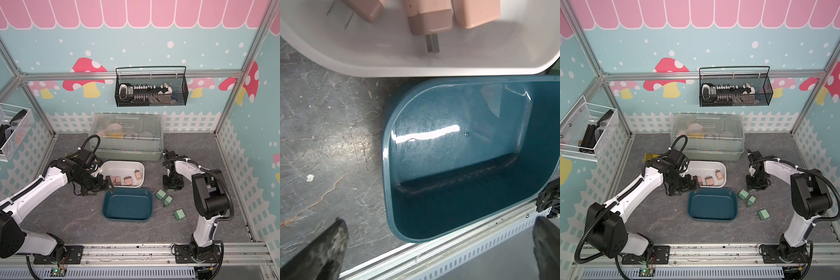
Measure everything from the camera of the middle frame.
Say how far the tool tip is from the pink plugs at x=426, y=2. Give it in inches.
about 5.9 in
